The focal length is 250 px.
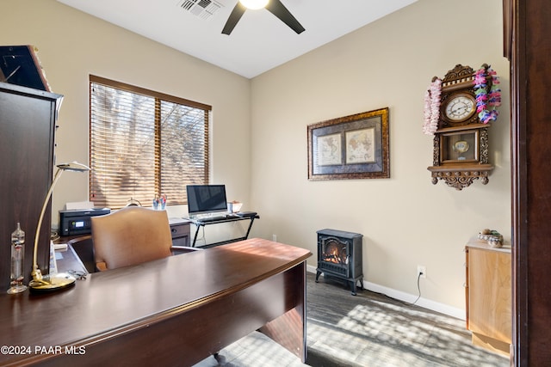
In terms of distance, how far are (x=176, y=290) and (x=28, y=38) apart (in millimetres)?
3070

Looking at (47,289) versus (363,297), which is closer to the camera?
(47,289)

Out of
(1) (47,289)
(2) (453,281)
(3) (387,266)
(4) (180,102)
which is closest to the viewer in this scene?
(1) (47,289)

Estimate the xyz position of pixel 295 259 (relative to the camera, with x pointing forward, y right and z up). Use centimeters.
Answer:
(153, 12, -47)

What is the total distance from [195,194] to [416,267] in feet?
9.06

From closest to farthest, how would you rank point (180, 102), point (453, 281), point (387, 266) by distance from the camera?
point (453, 281) → point (387, 266) → point (180, 102)

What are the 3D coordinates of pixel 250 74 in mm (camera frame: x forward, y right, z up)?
(4285, -422, 1880)

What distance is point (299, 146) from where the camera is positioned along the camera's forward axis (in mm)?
3688

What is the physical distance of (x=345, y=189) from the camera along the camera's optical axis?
3.15 m

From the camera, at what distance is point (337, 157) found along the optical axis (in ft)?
10.5

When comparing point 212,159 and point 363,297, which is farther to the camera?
point 212,159

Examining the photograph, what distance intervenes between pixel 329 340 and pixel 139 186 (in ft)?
9.14

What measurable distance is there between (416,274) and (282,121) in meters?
2.70

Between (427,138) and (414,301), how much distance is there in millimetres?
1662

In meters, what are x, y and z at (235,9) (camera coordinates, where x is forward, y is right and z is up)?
(2.33, -0.37, 1.62)

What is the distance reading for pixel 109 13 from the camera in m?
2.78

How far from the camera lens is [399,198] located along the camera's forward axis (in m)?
2.69

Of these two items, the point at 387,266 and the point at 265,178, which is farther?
the point at 265,178

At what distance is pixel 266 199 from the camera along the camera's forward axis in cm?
416

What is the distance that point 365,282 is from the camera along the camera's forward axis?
9.65 feet

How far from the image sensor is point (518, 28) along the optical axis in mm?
561

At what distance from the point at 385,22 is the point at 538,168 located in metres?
2.95

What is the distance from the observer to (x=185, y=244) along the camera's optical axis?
3078mm
